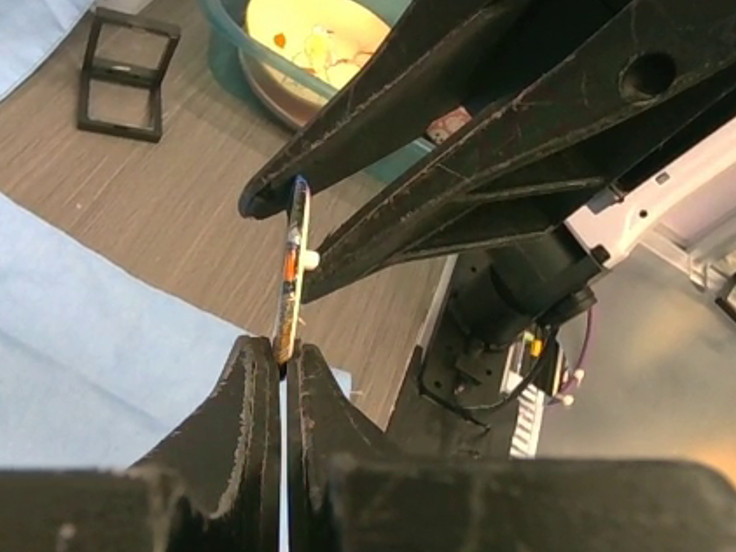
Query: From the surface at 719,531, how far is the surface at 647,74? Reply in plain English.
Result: A straight line from the surface at 719,531 to the surface at 647,74 would be 11.5 cm long.
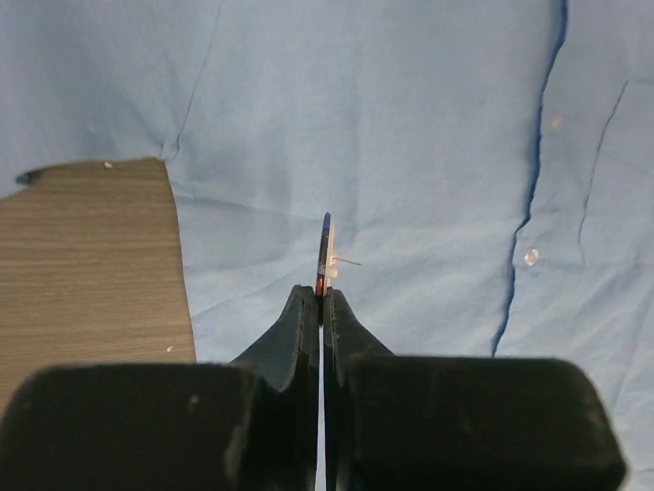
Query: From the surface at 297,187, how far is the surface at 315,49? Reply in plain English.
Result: A straight line from the surface at 297,187 to the surface at 315,49 would be 6.8 cm long.
